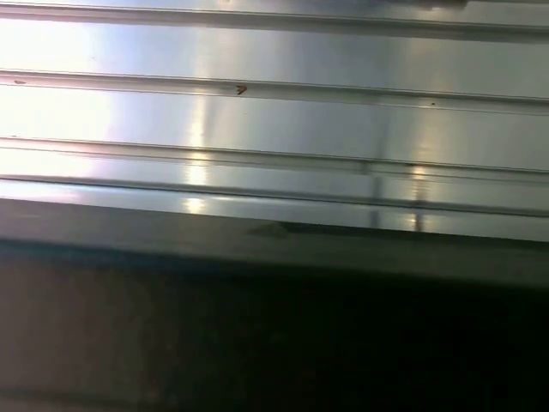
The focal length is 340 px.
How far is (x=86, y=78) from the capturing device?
0.202 meters

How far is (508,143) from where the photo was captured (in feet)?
0.665

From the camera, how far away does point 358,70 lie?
0.641ft

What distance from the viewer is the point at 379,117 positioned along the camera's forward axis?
0.205m

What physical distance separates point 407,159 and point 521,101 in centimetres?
7.3

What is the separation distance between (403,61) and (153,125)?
152 mm

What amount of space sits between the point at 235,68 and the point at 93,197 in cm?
12.3

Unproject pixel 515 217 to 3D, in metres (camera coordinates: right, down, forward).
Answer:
(0.149, 0.004, 0.207)

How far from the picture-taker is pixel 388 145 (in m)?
0.207

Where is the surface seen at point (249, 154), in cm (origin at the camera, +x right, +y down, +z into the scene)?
(-1.5, -3.5, 21.2)

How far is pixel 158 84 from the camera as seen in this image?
20.1cm

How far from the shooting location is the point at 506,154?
0.667ft

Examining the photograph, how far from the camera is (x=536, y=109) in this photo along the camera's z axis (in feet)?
0.653

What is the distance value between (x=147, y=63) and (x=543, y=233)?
259 mm

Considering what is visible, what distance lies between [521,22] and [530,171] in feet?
0.278

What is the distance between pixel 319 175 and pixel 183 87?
98mm

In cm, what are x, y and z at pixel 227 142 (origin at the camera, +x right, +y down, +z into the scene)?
(-2.7, -4.1, 20.4)

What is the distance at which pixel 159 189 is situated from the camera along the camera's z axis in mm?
220
